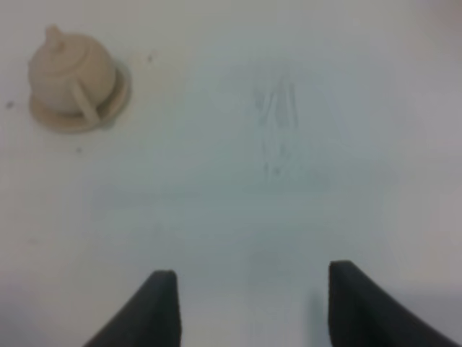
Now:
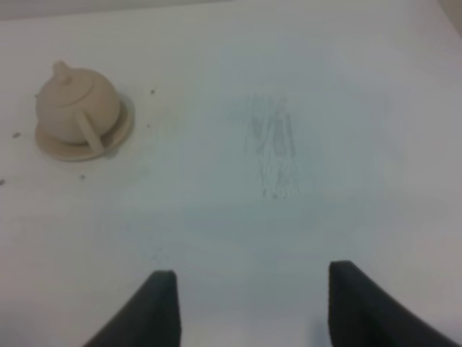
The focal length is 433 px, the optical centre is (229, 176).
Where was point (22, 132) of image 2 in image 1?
[15, 101]
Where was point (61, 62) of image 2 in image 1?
[54, 27]
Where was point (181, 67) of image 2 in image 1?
[180, 32]
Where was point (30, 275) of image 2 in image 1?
[27, 250]
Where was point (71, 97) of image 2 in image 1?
[64, 66]
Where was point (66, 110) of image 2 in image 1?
[60, 80]
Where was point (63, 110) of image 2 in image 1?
[56, 80]
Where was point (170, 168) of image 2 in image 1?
[169, 141]
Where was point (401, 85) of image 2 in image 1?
[410, 54]
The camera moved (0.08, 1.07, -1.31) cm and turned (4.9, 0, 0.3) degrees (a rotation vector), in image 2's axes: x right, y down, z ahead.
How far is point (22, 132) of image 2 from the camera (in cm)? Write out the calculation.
Same point in image 1: (15, 101)
Lens distortion: small
Corrected for the turn = (15, 101) rotated by (-4.9, 0, -0.3) degrees = (17, 140)
Parallax in y = 140 − 132 = 8 px, too small to triangulate
Depth ≈ 52.5 cm
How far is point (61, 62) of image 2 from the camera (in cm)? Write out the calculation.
Same point in image 1: (54, 27)
Lens distortion: small
Corrected for the turn = (54, 27) rotated by (-4.9, 0, -0.3) degrees = (58, 68)
Parallax in y = 68 − 62 = 6 px, too small to triangulate
Depth ≈ 47.9 cm
